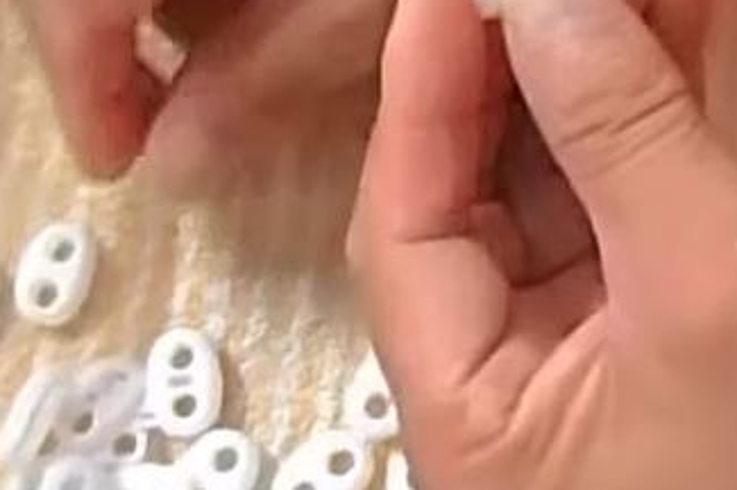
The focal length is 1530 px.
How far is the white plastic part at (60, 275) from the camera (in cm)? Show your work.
Endpoints: (57, 222), (57, 328)
Real size ~ 2.3 cm
Size in pixels = 328 - 222 = 106 px
Distance from the camera = focal length * real size / size in pixels = 1530 * 2.3 / 106 = 33.2 cm
